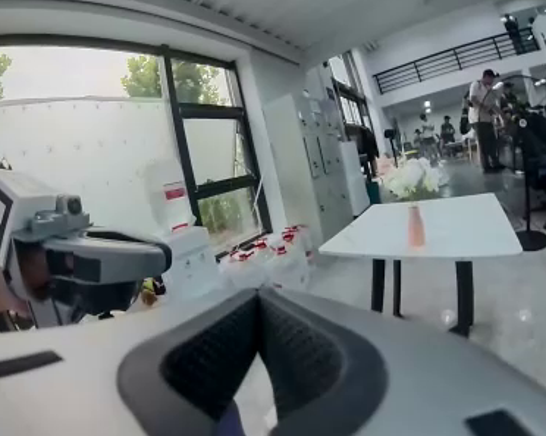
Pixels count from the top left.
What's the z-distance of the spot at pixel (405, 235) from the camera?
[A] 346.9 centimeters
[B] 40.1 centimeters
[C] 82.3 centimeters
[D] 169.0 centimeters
C
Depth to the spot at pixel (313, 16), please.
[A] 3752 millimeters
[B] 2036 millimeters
B
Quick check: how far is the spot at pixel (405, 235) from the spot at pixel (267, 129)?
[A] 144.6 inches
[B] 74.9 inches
B
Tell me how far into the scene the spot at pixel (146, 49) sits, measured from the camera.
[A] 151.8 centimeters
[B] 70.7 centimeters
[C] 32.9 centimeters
A
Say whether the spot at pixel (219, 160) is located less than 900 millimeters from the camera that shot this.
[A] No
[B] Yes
A
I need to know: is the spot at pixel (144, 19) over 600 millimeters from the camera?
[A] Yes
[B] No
A
